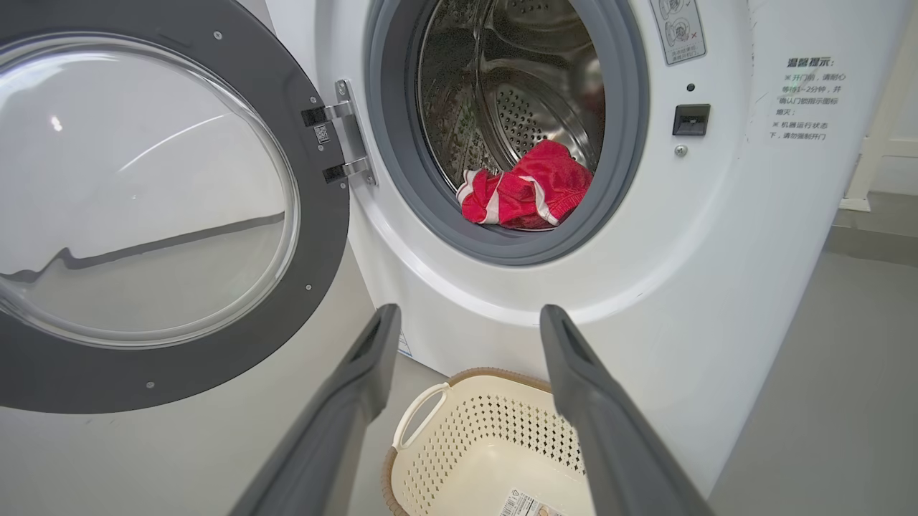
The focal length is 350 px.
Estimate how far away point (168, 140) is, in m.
0.379
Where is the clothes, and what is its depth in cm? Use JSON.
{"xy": [528, 189], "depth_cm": 45.5}
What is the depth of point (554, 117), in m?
0.692
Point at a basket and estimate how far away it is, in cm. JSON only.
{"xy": [488, 431], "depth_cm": 54.0}
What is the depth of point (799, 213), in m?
0.226
